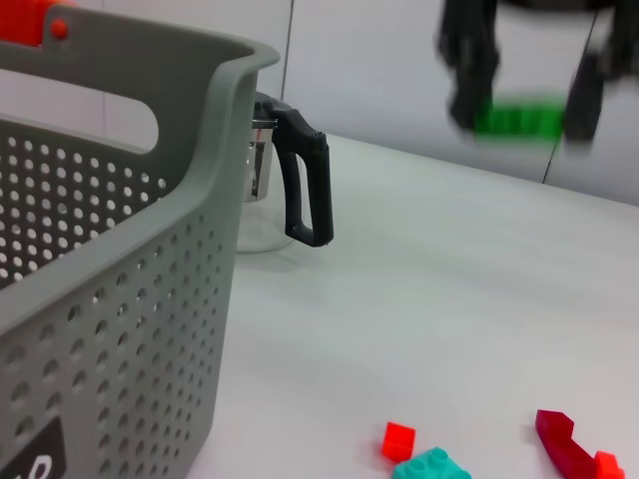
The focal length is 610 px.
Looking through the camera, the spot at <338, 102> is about 86.1 cm away.
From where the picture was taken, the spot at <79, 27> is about 29.4 cm away.
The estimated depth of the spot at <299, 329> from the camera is 41.4 cm.
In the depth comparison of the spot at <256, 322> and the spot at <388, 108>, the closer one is the spot at <256, 322>.
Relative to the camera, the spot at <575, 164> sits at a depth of 79.7 cm.
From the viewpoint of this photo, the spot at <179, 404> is 24.3 cm away.
